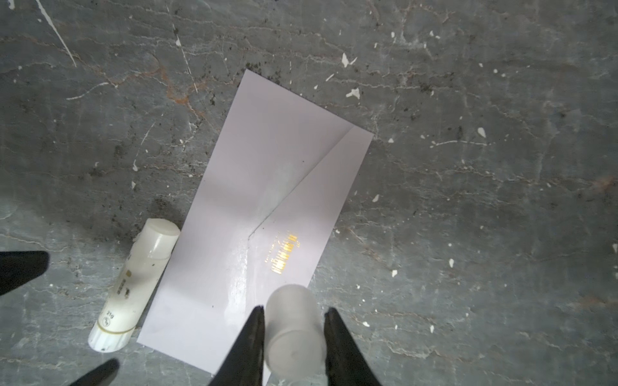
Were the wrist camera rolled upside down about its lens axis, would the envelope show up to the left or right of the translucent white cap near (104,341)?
Left
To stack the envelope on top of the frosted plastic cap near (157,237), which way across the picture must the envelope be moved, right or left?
Left
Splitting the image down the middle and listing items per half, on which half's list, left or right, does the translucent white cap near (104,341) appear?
Left
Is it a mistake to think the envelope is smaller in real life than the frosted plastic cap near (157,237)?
Yes
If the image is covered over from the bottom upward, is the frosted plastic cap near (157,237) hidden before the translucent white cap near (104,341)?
No
